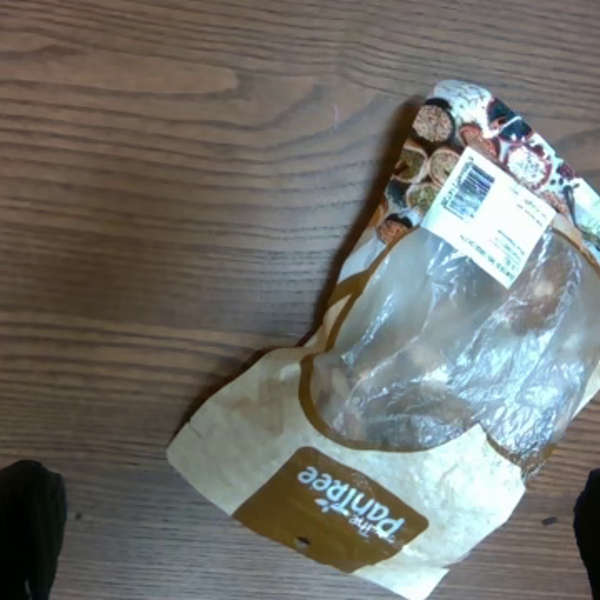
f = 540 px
### Determine whether the white label at (x=489, y=215) is wider than 2 cm.
A. Yes
B. No
A.

### What distance separates the bag at (x=367, y=447) from the camera?
A. 40.9 cm
B. 22.1 cm
C. 75.7 cm
D. 12.0 cm
B.

